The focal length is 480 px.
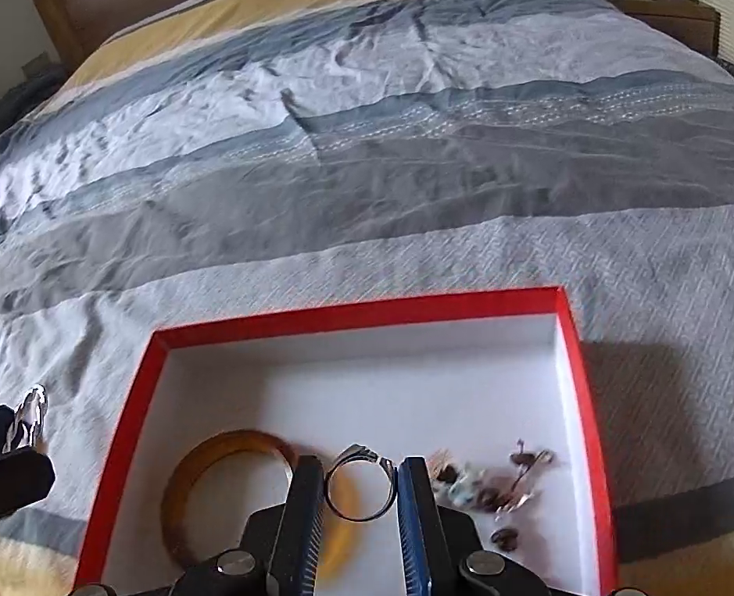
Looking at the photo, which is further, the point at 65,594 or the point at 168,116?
the point at 168,116

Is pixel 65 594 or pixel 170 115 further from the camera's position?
pixel 170 115

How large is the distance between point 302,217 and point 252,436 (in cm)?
17.7

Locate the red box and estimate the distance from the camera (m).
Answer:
(358, 312), 0.218 m

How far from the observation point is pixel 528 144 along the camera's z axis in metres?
0.352

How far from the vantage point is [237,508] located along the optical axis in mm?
200

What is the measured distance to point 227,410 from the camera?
0.236 metres

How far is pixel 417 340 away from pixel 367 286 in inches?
2.36

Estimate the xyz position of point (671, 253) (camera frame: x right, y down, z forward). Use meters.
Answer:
(0.175, -0.030, 0.239)

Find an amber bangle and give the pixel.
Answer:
(209,449)

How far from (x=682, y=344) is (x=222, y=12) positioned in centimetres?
134.4

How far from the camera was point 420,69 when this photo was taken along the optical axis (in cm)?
54.1

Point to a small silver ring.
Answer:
(359,457)

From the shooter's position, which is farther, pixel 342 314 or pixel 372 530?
pixel 342 314

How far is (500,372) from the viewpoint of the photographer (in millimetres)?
216

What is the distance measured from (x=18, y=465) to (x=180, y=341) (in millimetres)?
128

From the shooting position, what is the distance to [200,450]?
214 millimetres

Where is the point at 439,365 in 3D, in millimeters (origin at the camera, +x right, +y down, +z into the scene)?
(35, 32, 225)

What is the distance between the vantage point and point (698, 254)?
0.765 ft

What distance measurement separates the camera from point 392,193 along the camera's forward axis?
13.32 inches
